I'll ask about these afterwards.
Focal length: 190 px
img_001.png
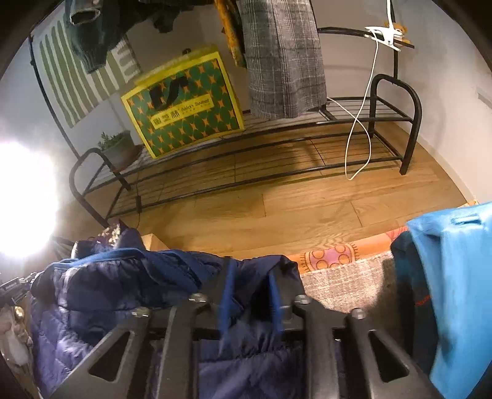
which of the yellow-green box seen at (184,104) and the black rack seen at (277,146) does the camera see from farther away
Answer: The black rack lies farther out.
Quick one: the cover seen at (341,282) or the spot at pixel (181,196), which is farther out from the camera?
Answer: The spot at pixel (181,196) sits farther back.
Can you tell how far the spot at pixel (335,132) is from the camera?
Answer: About 33.4 inches from the camera.
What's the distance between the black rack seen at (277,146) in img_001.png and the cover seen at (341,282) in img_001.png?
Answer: 31.5 inches
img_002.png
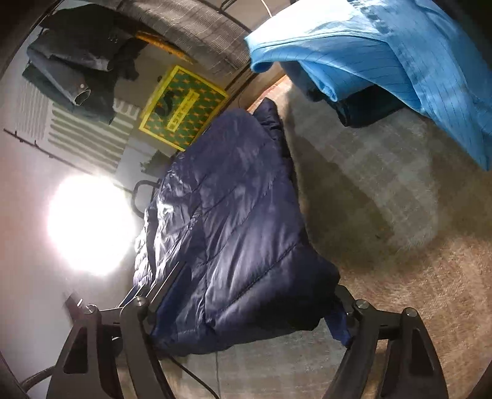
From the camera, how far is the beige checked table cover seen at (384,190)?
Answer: It's roughly 4.1 inches from the lens.
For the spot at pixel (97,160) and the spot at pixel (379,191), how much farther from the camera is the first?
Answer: That's about 25.4 inches.
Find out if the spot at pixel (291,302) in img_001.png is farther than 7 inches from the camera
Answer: Nope
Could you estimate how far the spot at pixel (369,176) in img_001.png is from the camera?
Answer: Somewhere near 25.3 inches.
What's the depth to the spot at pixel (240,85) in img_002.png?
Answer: It's about 25.7 inches away.
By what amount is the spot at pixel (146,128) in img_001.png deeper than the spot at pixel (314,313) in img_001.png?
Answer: About 16.7 inches.
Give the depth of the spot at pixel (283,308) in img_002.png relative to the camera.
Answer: The camera is 3.1 inches from the spot at pixel (283,308) in img_002.png.
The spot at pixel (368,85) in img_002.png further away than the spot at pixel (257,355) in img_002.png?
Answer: Nope
